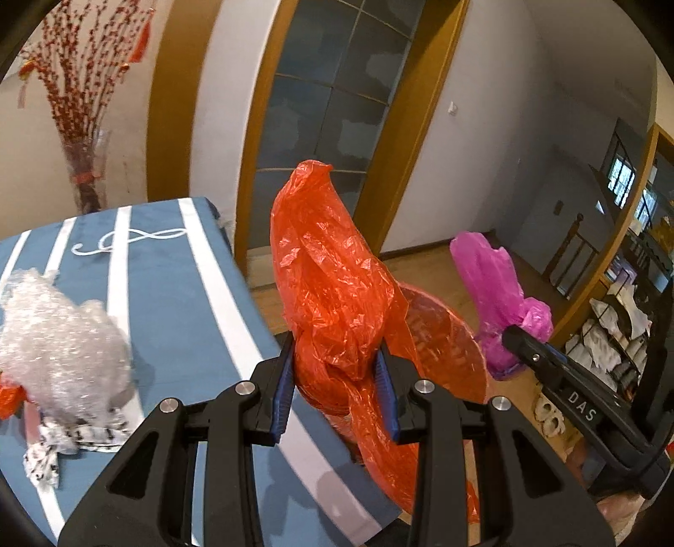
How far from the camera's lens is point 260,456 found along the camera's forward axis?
16.1 cm

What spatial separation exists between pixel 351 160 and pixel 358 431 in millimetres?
1632

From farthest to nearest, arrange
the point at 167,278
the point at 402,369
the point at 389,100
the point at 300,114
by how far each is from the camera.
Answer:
the point at 389,100 → the point at 300,114 → the point at 167,278 → the point at 402,369

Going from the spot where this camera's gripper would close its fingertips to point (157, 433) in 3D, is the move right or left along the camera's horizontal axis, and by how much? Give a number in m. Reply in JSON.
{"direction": "left", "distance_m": 0.050}

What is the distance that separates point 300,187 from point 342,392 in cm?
9.0

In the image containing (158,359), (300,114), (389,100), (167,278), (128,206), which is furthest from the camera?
(389,100)

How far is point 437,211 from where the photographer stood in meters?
2.004

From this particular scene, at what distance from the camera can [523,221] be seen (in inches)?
142.70

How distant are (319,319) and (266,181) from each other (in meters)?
1.351

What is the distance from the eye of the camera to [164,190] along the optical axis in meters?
0.721

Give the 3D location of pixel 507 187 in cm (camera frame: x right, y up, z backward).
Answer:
(222.3, 112.1, -270.9)

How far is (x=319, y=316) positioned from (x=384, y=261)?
189.1cm

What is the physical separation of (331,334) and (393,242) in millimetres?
1856

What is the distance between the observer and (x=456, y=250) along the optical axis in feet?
0.589

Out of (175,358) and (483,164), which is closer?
(175,358)

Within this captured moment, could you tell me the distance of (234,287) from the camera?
0.303 metres

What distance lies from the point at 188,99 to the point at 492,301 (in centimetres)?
89.9

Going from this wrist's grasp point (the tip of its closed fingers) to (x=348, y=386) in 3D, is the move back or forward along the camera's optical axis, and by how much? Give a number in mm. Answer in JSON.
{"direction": "back", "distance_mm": 32}

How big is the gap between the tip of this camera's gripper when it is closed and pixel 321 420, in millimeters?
120

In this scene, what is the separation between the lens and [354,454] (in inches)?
7.48

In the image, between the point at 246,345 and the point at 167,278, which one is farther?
the point at 167,278

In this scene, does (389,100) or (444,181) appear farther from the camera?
(444,181)

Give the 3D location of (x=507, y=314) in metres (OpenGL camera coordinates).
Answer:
(0.123, -0.030, -0.156)

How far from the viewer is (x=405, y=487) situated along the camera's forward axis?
8.8cm

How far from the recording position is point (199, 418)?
0.064 m

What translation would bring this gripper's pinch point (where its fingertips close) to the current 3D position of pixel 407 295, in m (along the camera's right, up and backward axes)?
(0.115, 0.000, -0.277)

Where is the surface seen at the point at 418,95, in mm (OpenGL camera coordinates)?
(479, 1036, -1198)
